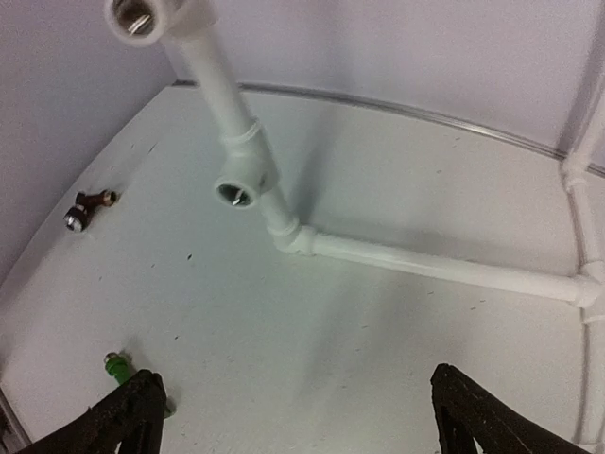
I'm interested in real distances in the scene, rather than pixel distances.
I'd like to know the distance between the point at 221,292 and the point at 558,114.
About 53.4 cm.
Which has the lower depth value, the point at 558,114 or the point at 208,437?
The point at 208,437.
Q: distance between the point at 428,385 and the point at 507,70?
About 41.7 cm.
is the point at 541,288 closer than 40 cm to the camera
Yep.
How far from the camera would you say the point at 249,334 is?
About 33.4 cm.
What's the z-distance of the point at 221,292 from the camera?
About 36.8 cm.
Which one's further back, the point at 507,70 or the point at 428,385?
The point at 507,70.
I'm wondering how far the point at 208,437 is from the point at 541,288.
About 37.8 cm.
